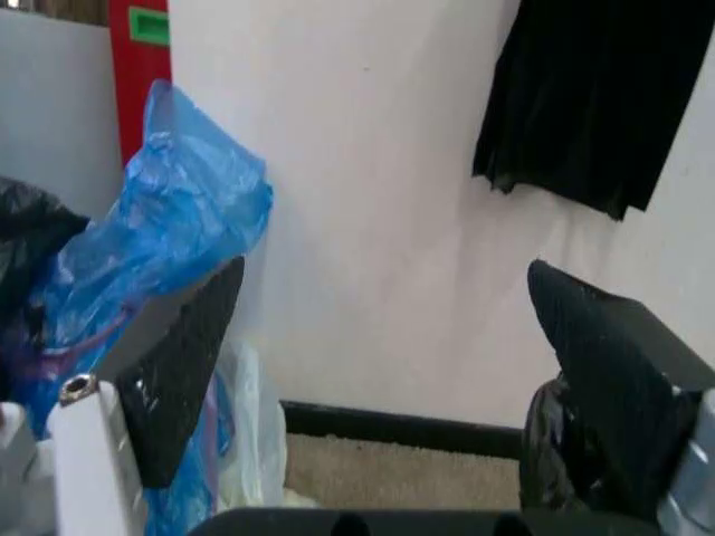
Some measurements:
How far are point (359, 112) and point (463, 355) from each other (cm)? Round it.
~37 cm

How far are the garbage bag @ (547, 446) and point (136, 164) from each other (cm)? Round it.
~51 cm

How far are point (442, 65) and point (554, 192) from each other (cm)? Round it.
~23 cm

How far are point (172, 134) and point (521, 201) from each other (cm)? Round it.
~51 cm

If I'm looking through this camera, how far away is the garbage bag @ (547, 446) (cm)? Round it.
~35 cm

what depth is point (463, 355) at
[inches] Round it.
~26 in

